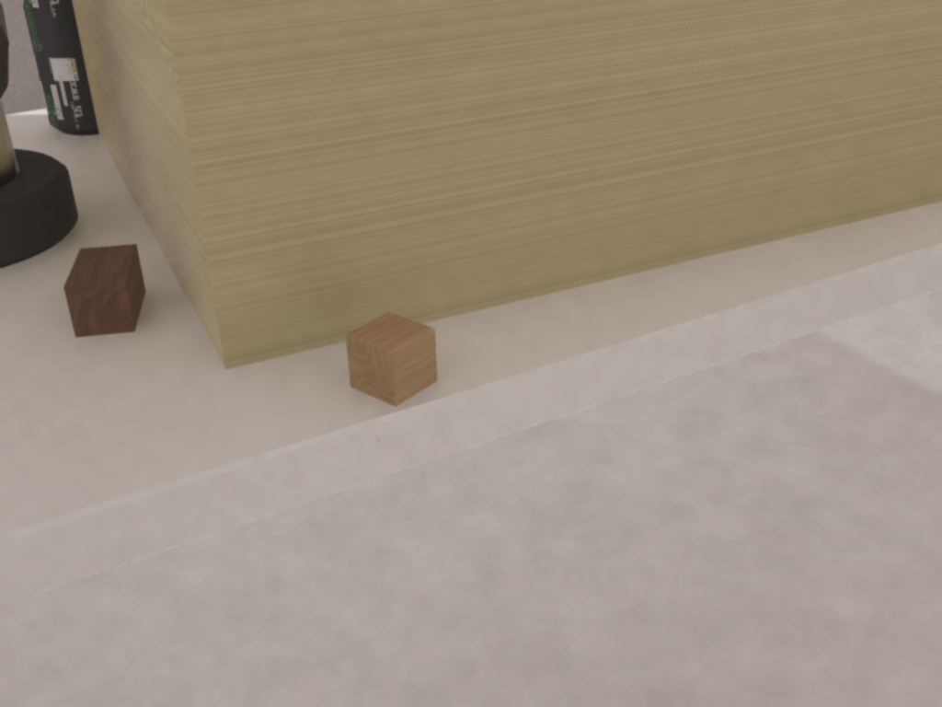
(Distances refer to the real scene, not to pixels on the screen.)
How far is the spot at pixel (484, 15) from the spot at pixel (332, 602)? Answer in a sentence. I get 924mm.
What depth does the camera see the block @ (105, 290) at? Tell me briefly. About 488mm from the camera.
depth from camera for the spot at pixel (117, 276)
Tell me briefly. About 493mm.
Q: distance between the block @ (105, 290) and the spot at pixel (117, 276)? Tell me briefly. roughly 9mm
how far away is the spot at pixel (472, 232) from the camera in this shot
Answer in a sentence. It's about 491mm away.
